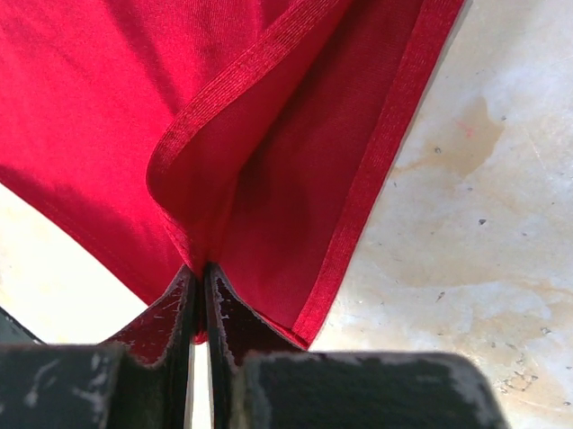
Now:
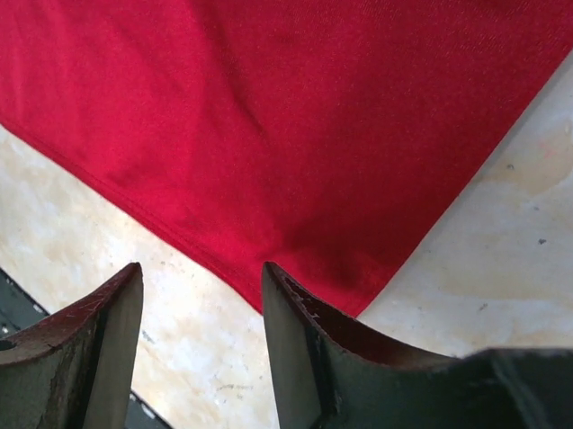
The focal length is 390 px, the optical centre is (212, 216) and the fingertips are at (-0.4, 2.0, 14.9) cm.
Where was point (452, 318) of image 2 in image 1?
[414, 311]
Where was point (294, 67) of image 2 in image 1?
[220, 74]
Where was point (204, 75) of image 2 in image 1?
[143, 94]
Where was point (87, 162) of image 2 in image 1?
[57, 192]
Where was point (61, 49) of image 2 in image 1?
[19, 85]
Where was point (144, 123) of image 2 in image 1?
[100, 147]
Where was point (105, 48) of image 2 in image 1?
[56, 79]
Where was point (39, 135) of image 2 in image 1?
[11, 172]
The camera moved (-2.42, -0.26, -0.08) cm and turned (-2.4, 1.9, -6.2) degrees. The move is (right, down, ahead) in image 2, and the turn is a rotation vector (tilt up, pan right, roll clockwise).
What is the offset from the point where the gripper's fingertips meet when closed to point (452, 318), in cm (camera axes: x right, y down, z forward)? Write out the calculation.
Match in image 1: (414, 311)
Lens distortion: small
With the camera's turn undone = (414, 311) rotated by (2.4, -1.9, 6.2) degrees = (386, 312)
Shift in x = 386 - 452 = -66 px
Pixels from centre = 386 - 212 = 174 px
Depth = (focal length * move right - pixels from centre * move ahead) / shift = (390 * (-2.42) - 174 * (-0.08)) / (-66) = (-943.8 - (-13.92)) / (-66) = -929.88 / (-66) = 14.1 cm
Right of the camera = (x - centre x) * depth / focal length = (452 - 212) * 14.1 / 390 = 8.7 cm
Down from the camera = (y - centre y) * depth / focal length = (318 - 216) * 14.1 / 390 = 3.7 cm
Offset = (right, down, depth) - fingertips = (8.7, 3.7, 14.1) - (-0.4, 2.0, 14.9) = (9.1, 1.7, -0.8) cm
Is that point where the fingertips would close? no
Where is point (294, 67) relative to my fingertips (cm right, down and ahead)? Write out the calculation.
Match in image 1: (220, 74)
Lens distortion: small
With the camera's turn undone = (220, 74) rotated by (2.4, -1.9, 6.2) degrees = (224, 56)
Shift in x = 224 - 294 = -70 px
Pixels from centre = 224 - 212 = 12 px
Depth = (focal length * move right - pixels from centre * move ahead) / shift = (390 * (-2.42) - 12 * (-0.08)) / (-70) = (-943.8 - (-0.96)) / (-70) = -942.84 / (-70) = 13.5 cm
Right of the camera = (x - centre x) * depth / focal length = (294 - 212) * 13.5 / 390 = 2.8 cm
Down from the camera = (y - centre y) * depth / focal length = (67 - 216) * 13.5 / 390 = -5.2 cm
Offset = (right, down, depth) - fingertips = (2.8, -5.2, 13.5) - (-0.4, 2.0, 14.9) = (3.2, -7.2, -1.4) cm
Is that point where the fingertips would close? no
